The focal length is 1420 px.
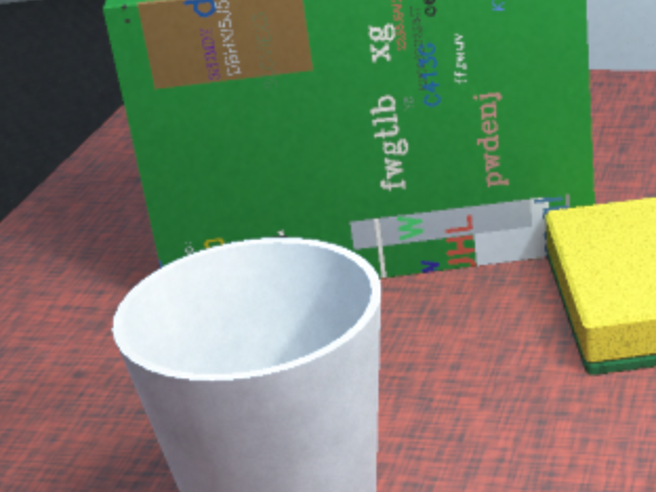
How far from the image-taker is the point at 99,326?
0.69 metres

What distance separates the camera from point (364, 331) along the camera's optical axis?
1.551 feet

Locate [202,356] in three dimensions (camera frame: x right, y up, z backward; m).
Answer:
(-0.046, -0.041, -0.538)

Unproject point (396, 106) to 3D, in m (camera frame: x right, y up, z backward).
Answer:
(0.031, 0.064, -0.653)

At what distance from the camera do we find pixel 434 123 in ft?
2.16

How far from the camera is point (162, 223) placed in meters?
0.68

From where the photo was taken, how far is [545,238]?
2.259 feet

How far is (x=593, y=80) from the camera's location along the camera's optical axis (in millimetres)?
877

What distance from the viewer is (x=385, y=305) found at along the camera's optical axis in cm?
67.5

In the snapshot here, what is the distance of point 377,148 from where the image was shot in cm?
66.3

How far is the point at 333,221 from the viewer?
2.234 ft
